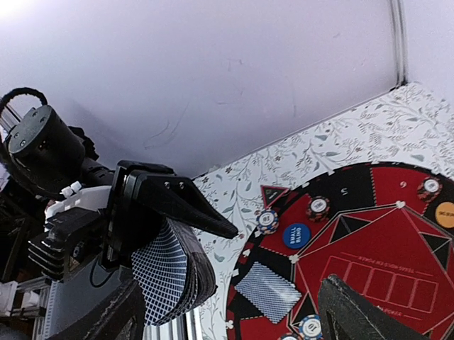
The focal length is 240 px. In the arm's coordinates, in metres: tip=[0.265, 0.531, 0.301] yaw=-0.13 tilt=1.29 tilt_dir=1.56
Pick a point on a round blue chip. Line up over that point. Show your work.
Round blue chip: pixel (296, 234)
Going straight down, the gripper lands at: (309, 339)
Offset right in the picture ~ 0.008 m (measured in the arm's xy plane; from this camera angle, the point appears left of the landing spot)
Offset up in the picture ~ 0.179 m
Picture right, in the arm's axes = (cos(yaw), sin(yaw)) = (cos(-0.13), sin(-0.13)) = (0.992, -0.130)
Picture up, in the arm's axes = (-sin(yaw), cos(yaw)) = (0.130, 0.992)
Move = offset right * picture right + offset up * picture up = 0.008 * (0.992, -0.130) + 0.179 * (0.130, 0.992) = (0.031, 0.177) m
Goal = tip + move = (0.265, 0.531) + (0.031, 0.177) = (0.296, 0.708) m
Distance to move = sqrt(0.031**2 + 0.177**2) = 0.180 m
Lined up before the move (within 0.02 m)? 0.180 >= 0.02, so no
